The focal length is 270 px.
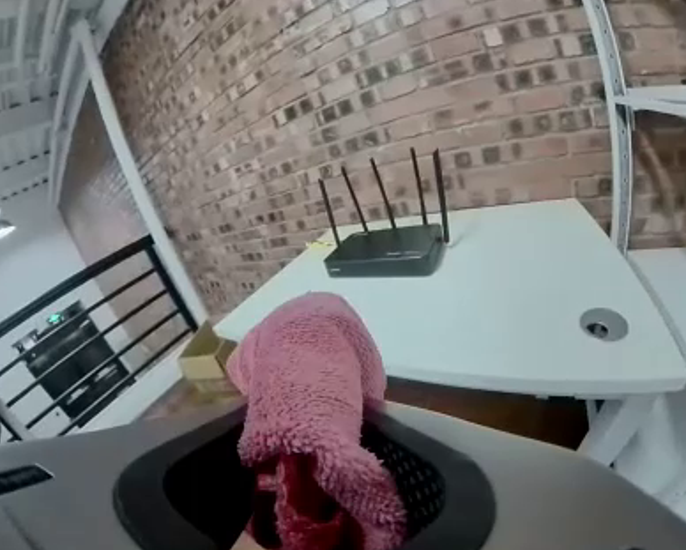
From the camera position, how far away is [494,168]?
2.272ft

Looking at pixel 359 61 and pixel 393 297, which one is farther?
pixel 359 61

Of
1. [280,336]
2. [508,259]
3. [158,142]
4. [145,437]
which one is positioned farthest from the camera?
[158,142]

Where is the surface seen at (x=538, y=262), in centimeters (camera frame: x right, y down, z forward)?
(37.0, -2.0, 45.4)

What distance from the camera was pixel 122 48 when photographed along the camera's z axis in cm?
99.8

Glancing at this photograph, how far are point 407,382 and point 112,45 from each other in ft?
7.912

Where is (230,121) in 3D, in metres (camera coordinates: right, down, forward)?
(-0.479, -0.674, 0.991)

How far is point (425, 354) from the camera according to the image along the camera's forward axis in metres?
0.367

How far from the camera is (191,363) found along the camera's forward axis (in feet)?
4.379

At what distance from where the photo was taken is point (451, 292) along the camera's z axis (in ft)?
1.533

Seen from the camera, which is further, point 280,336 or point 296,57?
point 296,57

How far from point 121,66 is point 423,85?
189.3cm

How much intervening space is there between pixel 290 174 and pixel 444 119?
0.603m

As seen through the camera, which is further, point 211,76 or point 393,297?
point 211,76

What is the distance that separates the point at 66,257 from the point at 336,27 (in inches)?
217.40

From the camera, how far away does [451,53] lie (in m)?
0.574

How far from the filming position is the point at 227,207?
1.282 m

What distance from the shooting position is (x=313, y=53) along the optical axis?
2.345ft

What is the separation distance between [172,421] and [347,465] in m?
0.059

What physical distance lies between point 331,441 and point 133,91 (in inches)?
81.61

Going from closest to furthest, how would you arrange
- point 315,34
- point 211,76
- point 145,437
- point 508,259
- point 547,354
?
point 145,437
point 547,354
point 508,259
point 315,34
point 211,76

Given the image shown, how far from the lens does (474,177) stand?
73.0 cm

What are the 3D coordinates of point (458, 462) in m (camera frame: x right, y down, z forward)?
(0.031, 0.049, 0.061)
